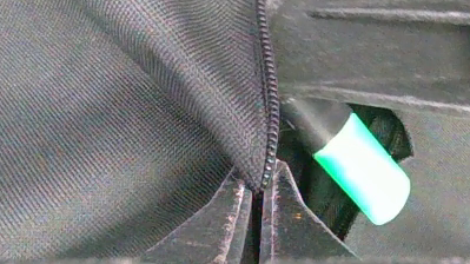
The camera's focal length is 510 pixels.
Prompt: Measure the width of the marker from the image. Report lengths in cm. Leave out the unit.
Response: 1.9

